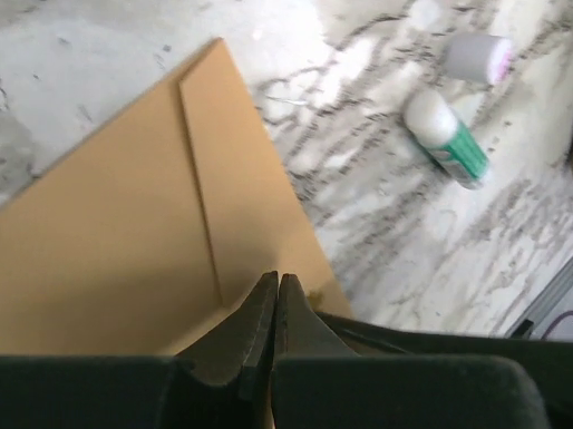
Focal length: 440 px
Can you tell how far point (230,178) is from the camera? about 0.135 m
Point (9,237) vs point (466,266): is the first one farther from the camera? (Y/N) N
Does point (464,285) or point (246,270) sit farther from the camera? point (464,285)
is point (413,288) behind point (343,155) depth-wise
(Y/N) Y
